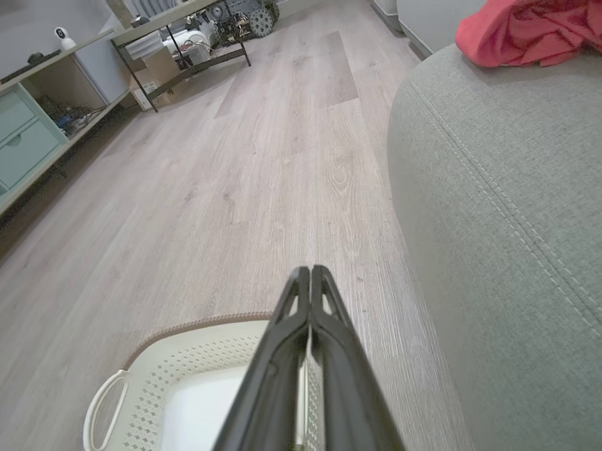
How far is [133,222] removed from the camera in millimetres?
1175

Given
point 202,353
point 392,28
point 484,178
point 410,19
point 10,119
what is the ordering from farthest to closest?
point 392,28 → point 10,119 → point 410,19 → point 202,353 → point 484,178

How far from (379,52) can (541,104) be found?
1553 mm

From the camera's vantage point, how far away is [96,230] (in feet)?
4.091

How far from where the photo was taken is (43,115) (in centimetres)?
158.6

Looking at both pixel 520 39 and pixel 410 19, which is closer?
pixel 520 39

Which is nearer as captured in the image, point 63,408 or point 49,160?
point 63,408

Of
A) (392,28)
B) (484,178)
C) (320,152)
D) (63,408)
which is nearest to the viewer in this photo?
(484,178)

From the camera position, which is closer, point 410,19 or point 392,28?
point 410,19

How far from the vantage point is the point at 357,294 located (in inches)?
24.99

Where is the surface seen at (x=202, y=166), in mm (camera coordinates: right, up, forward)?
(-405, 242, 1316)

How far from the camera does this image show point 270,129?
136.1 centimetres

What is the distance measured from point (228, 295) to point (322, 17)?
2809 mm

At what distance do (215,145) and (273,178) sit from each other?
520 millimetres

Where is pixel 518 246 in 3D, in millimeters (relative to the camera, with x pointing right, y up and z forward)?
(151, -15, 214)

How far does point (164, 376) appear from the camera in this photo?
1.767 ft

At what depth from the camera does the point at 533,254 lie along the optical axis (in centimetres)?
20.4

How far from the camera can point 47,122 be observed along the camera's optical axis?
5.271 feet

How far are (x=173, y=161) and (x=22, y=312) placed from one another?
31.38 inches

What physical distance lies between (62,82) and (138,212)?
1425 millimetres

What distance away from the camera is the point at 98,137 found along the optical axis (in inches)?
90.39

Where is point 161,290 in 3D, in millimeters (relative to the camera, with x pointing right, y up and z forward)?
(-371, -174, 849)

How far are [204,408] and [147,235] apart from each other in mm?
720
